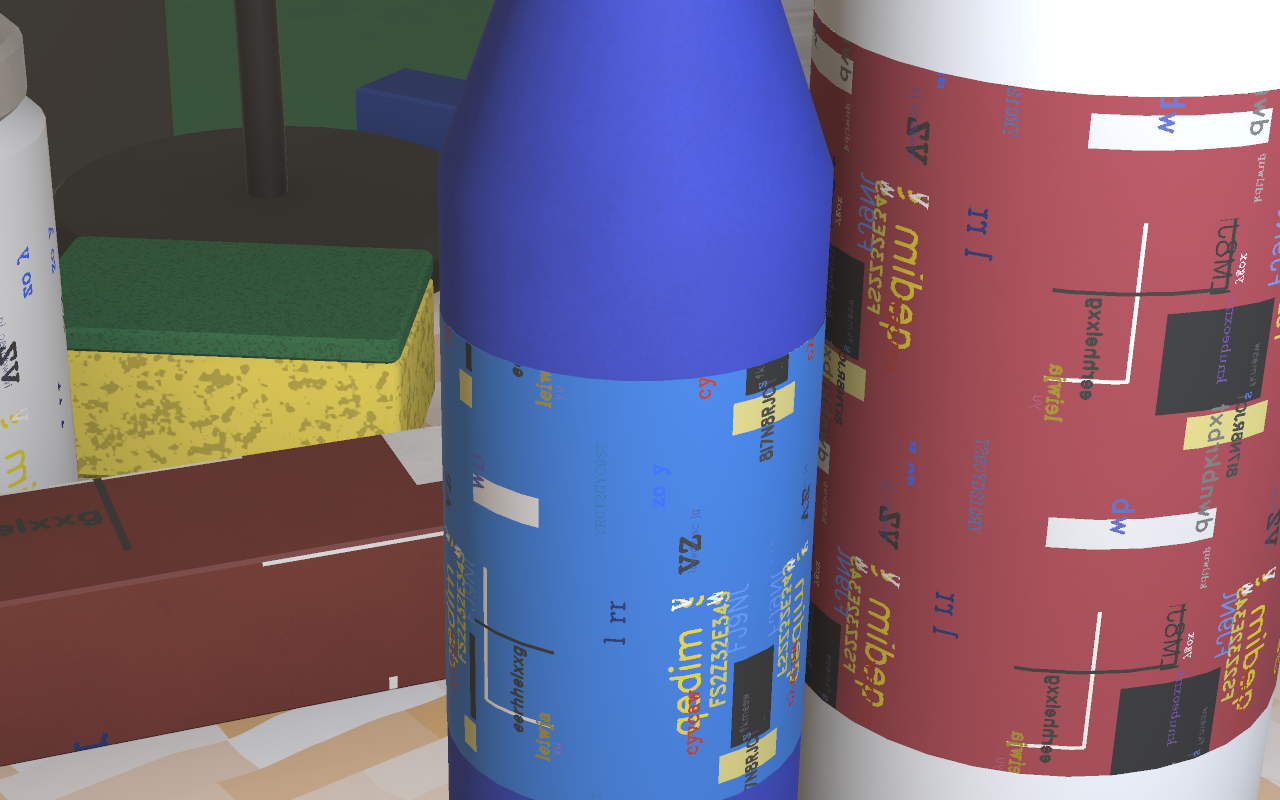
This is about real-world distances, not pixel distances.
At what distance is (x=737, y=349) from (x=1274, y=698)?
194mm

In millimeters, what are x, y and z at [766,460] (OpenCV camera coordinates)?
(19, 9, 347)

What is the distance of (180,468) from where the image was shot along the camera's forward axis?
18.91 inches

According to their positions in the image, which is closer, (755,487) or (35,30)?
(755,487)

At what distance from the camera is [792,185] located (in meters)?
0.333

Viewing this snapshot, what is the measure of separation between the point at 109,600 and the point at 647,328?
15.5 centimetres

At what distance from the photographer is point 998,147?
336mm

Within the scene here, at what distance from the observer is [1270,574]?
1.238 feet

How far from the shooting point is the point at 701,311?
33.0cm

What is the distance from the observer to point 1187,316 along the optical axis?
34.3cm

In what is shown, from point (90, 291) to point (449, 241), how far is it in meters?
0.237

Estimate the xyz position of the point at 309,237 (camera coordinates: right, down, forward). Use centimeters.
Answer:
(-9.3, -4.6, 65.3)

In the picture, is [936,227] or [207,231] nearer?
[936,227]

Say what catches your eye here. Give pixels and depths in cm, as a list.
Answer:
- sponge (240,348): 53.5 cm

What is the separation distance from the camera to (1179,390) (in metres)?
0.349

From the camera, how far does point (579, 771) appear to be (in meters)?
0.362

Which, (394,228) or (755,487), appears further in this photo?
(394,228)

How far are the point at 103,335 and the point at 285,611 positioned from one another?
0.376 feet
